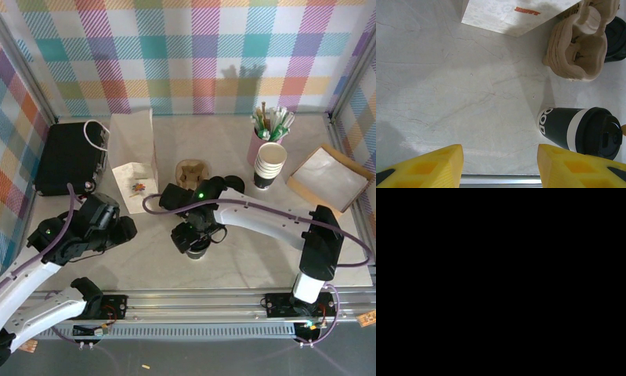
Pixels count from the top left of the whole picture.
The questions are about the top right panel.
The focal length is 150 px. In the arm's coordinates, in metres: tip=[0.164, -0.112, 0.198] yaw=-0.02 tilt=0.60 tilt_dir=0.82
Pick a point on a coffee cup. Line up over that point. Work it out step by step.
Coffee cup: at (563, 127)
Where the gripper would land: (454, 113)
Offset right in the picture: about 0.156 m
Offset up in the picture: about -0.021 m
Picture right, in the arm's axes = (cos(yaw), sin(yaw)) = (cos(-0.02), sin(-0.02)) = (1.000, -0.020)
Picture up, in the arm's axes = (-sin(yaw), cos(yaw)) = (0.020, 1.000)
Move = offset right * picture right + offset up * picture up = 0.156 * (1.000, -0.020) + (-0.021) * (0.020, 1.000) = (0.156, -0.024) m
New position = tip + move = (0.164, -0.112) + (0.156, -0.024) = (0.320, -0.136) m
Length of the move = sqrt(0.156^2 + (-0.024)^2) = 0.158 m
Lined up before the move (within 0.02 m)? 0.158 >= 0.02, so no
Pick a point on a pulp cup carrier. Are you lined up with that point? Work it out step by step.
Pulp cup carrier: at (579, 47)
Where the gripper would land: (454, 113)
Offset right in the picture: about 0.242 m
Offset up in the picture: about 0.127 m
Picture right, in the arm's axes = (cos(yaw), sin(yaw)) = (cos(-0.02), sin(-0.02)) = (1.000, -0.020)
Picture up, in the arm's axes = (-sin(yaw), cos(yaw)) = (0.020, 1.000)
Move = offset right * picture right + offset up * picture up = 0.242 * (1.000, -0.020) + 0.127 * (0.020, 1.000) = (0.245, 0.122) m
New position = tip + move = (0.164, -0.112) + (0.245, 0.122) = (0.409, 0.010) m
Length of the move = sqrt(0.245^2 + 0.122^2) = 0.274 m
Lined up (within 0.02 m)? 0.274 >= 0.02, so no
